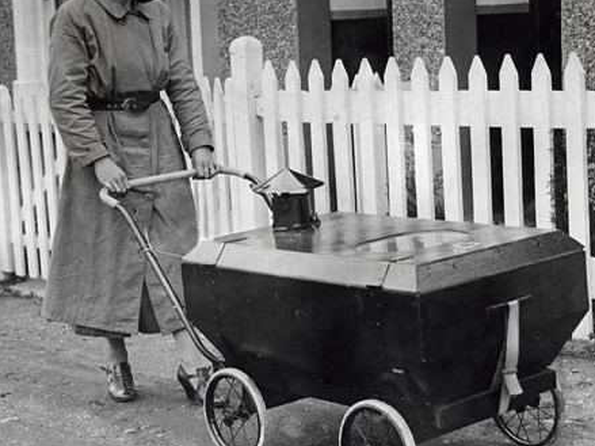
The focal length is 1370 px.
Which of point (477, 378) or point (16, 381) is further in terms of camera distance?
point (16, 381)

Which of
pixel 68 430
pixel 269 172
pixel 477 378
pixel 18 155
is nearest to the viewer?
pixel 477 378

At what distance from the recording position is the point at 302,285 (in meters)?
4.55

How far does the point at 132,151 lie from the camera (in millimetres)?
5897

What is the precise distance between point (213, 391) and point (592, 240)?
2.41 meters

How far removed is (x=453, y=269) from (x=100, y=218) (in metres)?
2.14

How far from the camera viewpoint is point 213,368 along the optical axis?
5305mm

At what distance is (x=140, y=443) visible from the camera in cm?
548

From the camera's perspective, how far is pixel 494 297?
442cm

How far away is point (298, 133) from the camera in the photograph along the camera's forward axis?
7235 mm

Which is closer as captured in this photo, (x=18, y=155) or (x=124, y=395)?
(x=124, y=395)

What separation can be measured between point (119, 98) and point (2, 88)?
3.28 meters

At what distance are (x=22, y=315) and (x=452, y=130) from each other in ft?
9.70

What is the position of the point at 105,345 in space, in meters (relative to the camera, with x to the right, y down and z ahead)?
(-1.02, 0.64, 7.26)

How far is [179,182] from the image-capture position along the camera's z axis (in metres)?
6.00

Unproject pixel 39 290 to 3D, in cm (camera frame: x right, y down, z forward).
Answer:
(-162, 43, 866)

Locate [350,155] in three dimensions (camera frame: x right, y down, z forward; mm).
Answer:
(270, -347, 7001)

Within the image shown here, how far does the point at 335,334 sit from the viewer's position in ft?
14.8

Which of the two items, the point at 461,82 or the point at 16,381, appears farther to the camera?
the point at 461,82

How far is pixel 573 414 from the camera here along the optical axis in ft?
18.0

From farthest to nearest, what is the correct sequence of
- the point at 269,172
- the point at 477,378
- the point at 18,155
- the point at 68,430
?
1. the point at 18,155
2. the point at 269,172
3. the point at 68,430
4. the point at 477,378

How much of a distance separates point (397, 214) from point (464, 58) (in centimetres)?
215

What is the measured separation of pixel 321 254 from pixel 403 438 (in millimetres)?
660
